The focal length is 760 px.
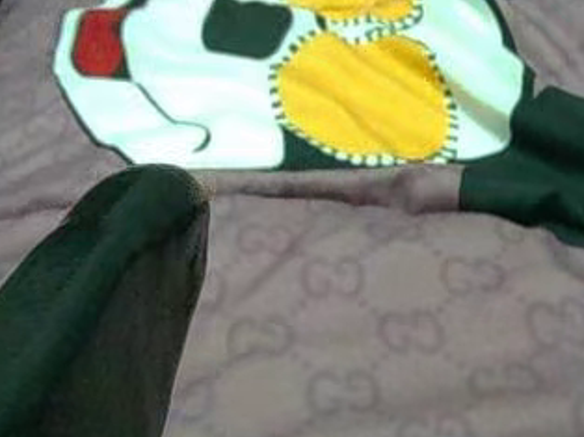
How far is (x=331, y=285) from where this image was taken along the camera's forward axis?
20.0 cm

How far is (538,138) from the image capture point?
255 mm

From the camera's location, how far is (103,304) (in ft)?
0.23

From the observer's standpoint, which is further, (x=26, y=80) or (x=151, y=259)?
(x=26, y=80)

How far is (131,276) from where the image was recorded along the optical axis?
3.03 inches

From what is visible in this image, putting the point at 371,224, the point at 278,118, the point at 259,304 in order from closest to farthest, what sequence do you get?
the point at 259,304 < the point at 371,224 < the point at 278,118

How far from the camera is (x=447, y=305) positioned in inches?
7.54

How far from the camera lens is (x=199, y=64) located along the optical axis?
0.30m

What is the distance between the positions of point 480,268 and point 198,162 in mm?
105

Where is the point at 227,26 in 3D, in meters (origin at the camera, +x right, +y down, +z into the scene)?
(-0.026, -0.080, 0.318)

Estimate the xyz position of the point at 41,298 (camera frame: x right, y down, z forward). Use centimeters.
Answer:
(-2.2, 0.7, 7.0)

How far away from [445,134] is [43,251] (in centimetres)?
20.8

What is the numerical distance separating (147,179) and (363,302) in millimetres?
108

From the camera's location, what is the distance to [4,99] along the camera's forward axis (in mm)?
310

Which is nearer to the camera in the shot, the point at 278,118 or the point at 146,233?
the point at 146,233

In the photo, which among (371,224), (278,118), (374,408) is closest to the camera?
(374,408)

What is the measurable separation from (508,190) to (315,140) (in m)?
0.07

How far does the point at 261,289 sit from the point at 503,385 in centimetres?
6.7

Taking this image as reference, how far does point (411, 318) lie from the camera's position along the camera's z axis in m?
0.19

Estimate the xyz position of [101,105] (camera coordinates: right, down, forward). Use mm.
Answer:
(-70, -42, 291)

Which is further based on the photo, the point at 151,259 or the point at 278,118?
the point at 278,118

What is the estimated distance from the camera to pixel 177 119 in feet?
0.91

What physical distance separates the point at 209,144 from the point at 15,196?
0.208 ft
